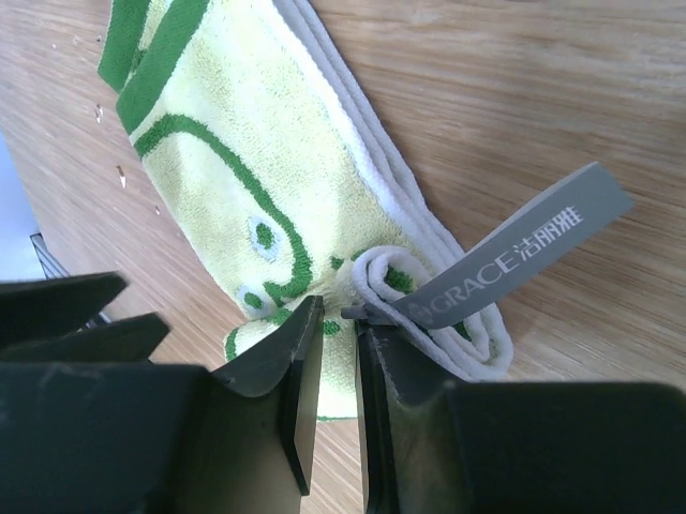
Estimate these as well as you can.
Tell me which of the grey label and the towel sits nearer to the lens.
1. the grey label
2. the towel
1
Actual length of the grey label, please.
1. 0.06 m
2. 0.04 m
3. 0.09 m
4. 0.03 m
1
